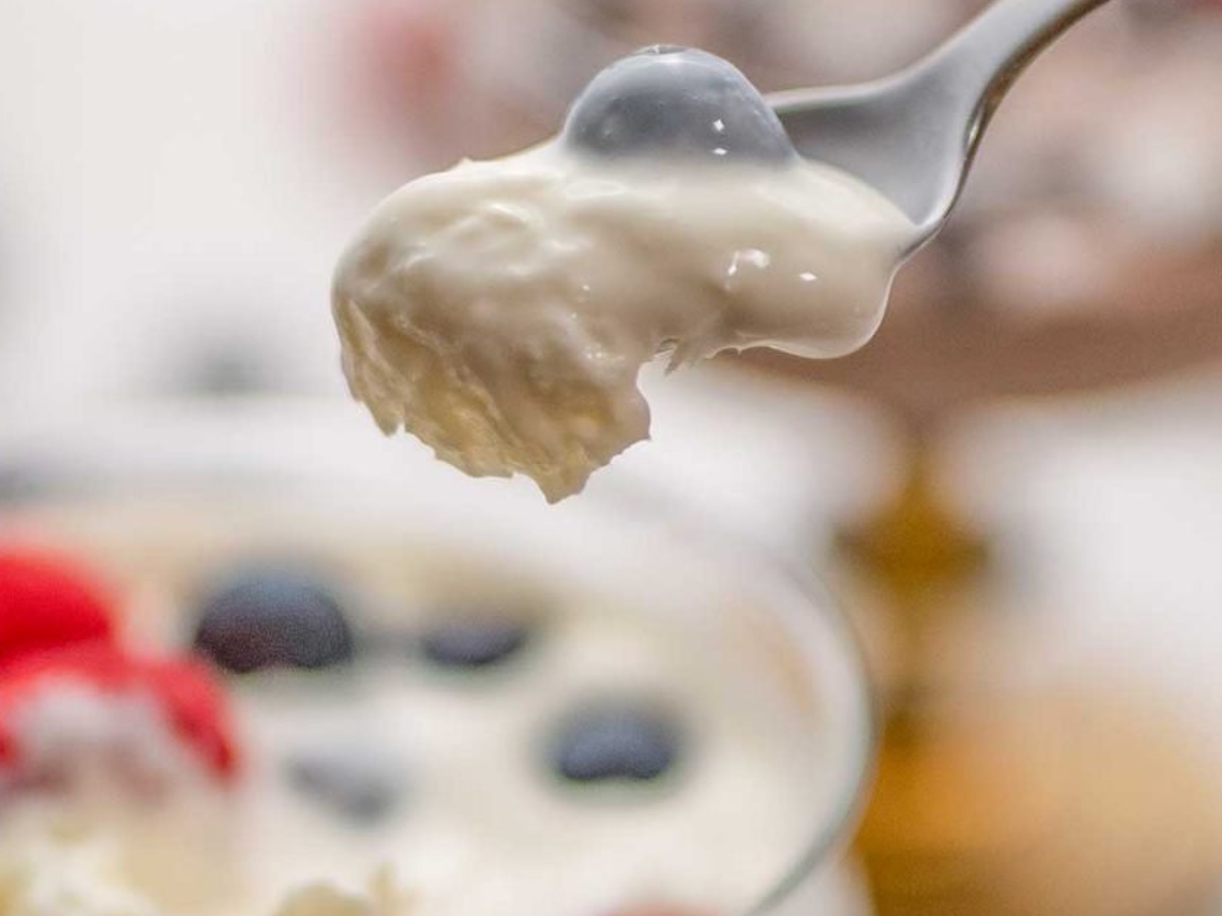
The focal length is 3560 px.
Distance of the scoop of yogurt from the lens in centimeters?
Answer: The photo places the scoop of yogurt at a depth of 24.0 centimeters.
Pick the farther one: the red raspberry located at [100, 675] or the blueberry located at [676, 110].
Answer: Between the red raspberry located at [100, 675] and the blueberry located at [676, 110], the greater distance from the camera belongs to the red raspberry.
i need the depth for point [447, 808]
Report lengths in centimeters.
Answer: Point [447, 808] is at a depth of 28.1 centimeters.
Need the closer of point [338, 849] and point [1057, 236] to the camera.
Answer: Between point [338, 849] and point [1057, 236], the lens is nearest to point [338, 849].
